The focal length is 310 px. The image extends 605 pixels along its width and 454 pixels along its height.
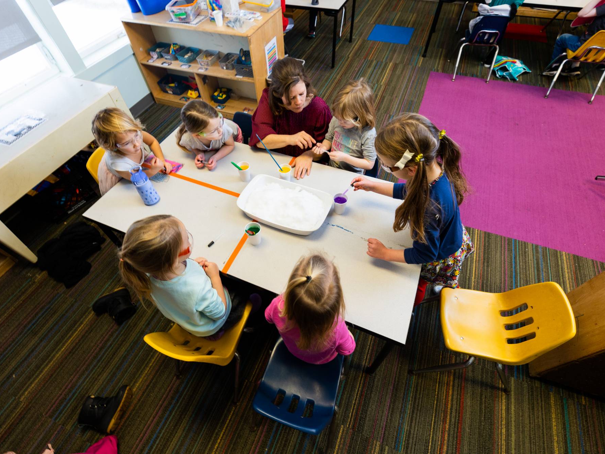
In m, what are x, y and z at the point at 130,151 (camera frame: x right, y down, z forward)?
(-1.00, -0.44, 1.77)

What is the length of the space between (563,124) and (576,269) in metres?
1.90

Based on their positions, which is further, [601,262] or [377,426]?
[601,262]

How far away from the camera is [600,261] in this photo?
7.60 feet

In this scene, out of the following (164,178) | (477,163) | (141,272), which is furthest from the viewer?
(477,163)

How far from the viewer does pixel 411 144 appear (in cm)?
122

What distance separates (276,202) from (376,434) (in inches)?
53.1

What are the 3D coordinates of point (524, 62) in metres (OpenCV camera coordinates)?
(2.89, -2.14, 4.12)

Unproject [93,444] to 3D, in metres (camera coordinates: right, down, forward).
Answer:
(-1.13, 1.17, 1.64)

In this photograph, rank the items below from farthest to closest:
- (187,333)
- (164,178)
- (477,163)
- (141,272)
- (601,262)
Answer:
1. (477,163)
2. (601,262)
3. (164,178)
4. (187,333)
5. (141,272)

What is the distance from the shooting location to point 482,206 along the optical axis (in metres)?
2.65

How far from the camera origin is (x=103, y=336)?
2021 millimetres

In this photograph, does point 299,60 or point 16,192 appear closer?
point 299,60

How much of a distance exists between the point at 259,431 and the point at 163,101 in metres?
3.69

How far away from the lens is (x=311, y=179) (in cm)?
181

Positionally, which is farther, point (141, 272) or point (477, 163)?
point (477, 163)

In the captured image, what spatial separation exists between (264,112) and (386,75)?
268 cm

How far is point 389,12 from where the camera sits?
201 inches

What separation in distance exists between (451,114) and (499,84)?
97 centimetres

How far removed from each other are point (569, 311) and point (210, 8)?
11.4ft

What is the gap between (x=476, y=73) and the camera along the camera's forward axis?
4032 mm

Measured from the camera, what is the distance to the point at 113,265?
2.34m

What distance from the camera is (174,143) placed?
210cm
